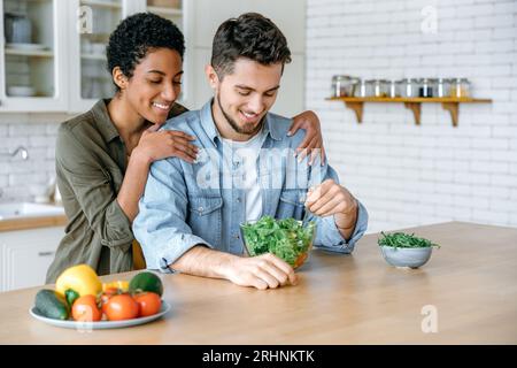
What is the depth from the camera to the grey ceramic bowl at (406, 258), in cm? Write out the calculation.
Edge pixels: (380, 248), (433, 249)
True size across the line of sight ≈ 16.8 cm
Apparent size = sqrt((433 - 380)^2 + (249 - 248)^2) = 53 px
Focal length ≈ 850 px
Distance = focal length * true size / apparent size = 850 * 16.8 / 53 = 269.4 cm
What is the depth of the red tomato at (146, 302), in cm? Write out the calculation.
Edge pixels: (134, 298), (161, 298)
True size across the line of sight ≈ 6.5 cm
Apparent size = 161 - 134 = 27 px
Distance = focal length * true size / apparent size = 850 * 6.5 / 27 = 204.6 cm
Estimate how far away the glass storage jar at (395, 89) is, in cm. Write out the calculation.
Edge pixels: (394, 80), (394, 97)
True size across the line of sight ≈ 11.9 cm
Apparent size = 97 - 80 = 17 px
Distance = focal length * true size / apparent size = 850 * 11.9 / 17 = 595.0 cm
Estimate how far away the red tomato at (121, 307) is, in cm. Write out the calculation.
Edge pixels: (103, 307), (139, 307)
True size across the line of sight ≈ 8.2 cm
Apparent size = 139 - 103 = 36 px
Distance = focal length * true size / apparent size = 850 * 8.2 / 36 = 193.6 cm
